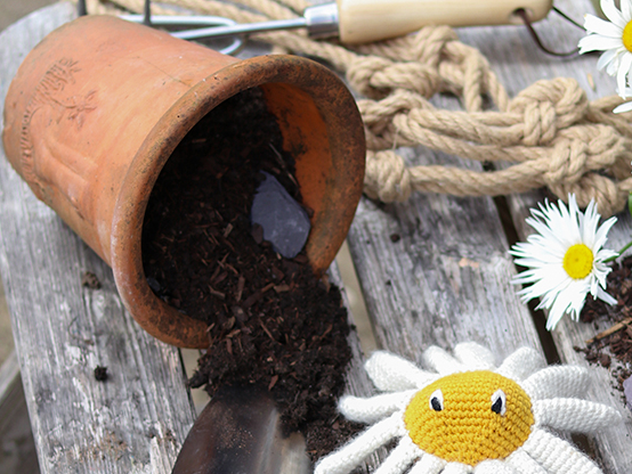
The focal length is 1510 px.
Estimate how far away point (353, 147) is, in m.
0.894
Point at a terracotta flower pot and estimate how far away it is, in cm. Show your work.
Location: (136, 124)
Opposite edges: (7, 121), (361, 163)
Span in pixels = √((361 − 7)² + (163 − 121)²) = 356 px
Real span ≈ 20.5 cm
Distance = focal length × real span / span in pixels = 1510 × 20.5 / 356 = 87.0 cm
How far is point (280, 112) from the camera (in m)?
0.916
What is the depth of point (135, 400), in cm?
89.8
